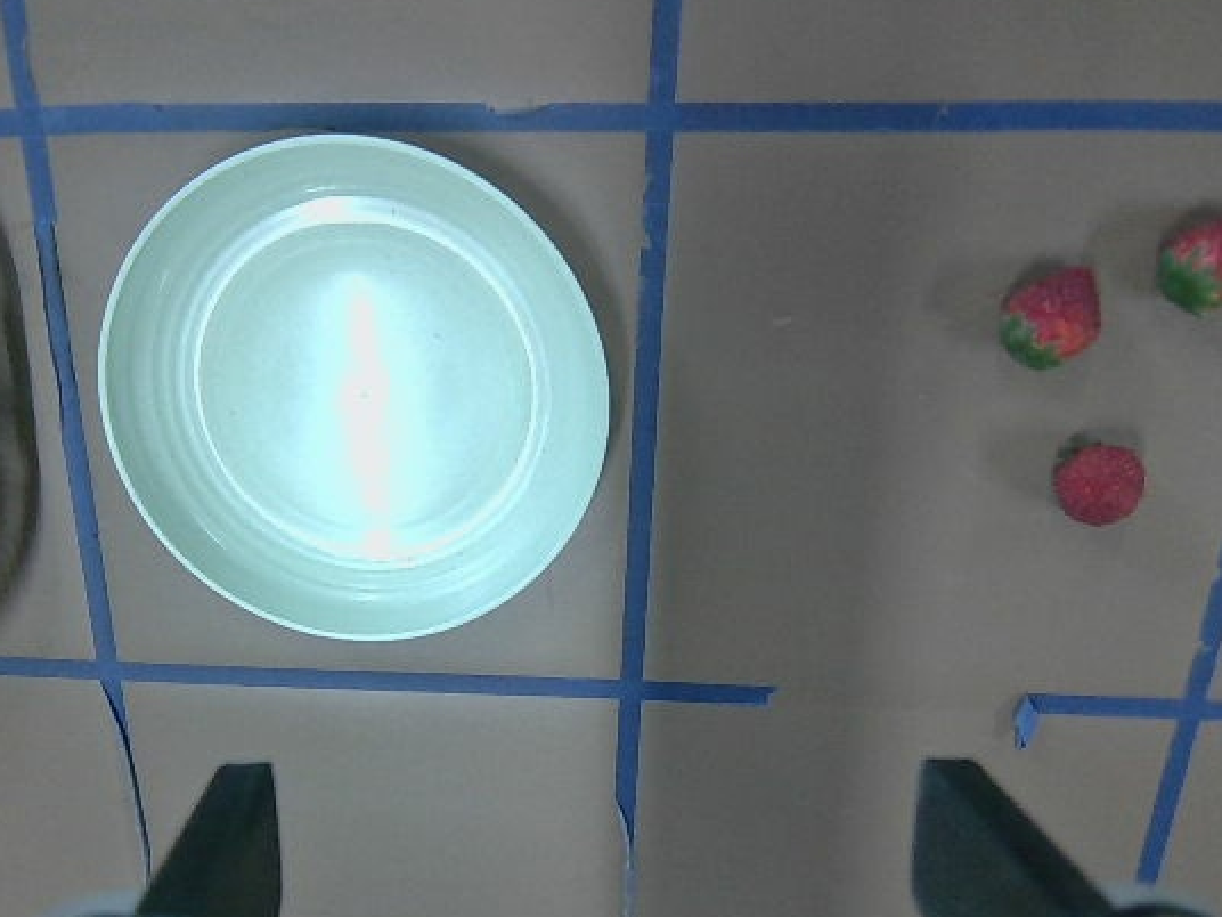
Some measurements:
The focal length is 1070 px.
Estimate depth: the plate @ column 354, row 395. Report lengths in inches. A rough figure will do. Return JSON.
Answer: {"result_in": 17}
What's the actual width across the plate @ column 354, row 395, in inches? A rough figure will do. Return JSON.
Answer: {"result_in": 8}
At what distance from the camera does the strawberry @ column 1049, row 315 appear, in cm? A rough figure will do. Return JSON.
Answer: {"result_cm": 38}
